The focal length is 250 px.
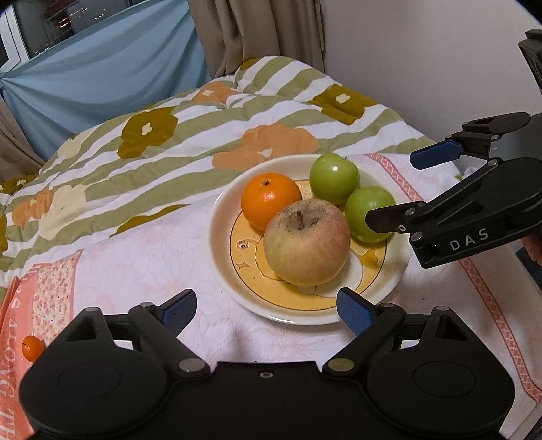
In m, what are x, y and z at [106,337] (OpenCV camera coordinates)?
(-0.055, 0.035, 0.069)

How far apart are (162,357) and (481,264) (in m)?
0.306

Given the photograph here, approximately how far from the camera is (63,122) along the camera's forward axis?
0.977 m

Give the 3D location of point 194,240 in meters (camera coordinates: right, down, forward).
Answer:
(-0.082, 0.006, 0.278)

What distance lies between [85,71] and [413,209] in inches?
60.11

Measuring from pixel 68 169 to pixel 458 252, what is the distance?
3.849 feet

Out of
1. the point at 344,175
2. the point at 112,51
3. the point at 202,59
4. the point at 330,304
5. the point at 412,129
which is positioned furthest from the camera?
the point at 202,59

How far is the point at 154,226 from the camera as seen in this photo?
0.997 ft

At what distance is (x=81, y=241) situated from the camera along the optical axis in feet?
1.921

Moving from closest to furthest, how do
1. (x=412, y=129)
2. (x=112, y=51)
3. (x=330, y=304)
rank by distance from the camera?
1. (x=330, y=304)
2. (x=412, y=129)
3. (x=112, y=51)

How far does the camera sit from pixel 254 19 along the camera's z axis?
32.24 inches

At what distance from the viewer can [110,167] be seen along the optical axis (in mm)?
723

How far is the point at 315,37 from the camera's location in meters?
1.008

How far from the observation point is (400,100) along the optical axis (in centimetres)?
81.5

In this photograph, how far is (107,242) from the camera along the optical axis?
0.305m

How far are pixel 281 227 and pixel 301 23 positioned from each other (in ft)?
4.445

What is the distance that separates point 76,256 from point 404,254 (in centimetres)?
41.6

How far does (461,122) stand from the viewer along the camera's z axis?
0.588 m

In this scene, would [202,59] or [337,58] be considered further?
[202,59]

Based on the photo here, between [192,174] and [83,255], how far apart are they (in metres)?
0.383

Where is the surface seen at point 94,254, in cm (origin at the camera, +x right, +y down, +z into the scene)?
(-24.1, 2.6, 29.2)

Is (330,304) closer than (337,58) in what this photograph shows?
Yes

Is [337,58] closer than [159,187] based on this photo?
No
